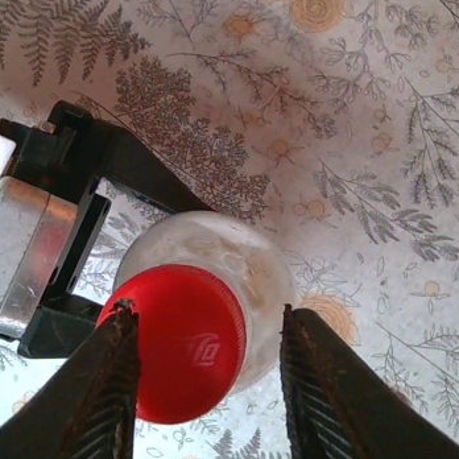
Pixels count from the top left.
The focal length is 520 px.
jaws-to-red cap translation (mm; count right and down and forward as positive): [-4, -1, 2]
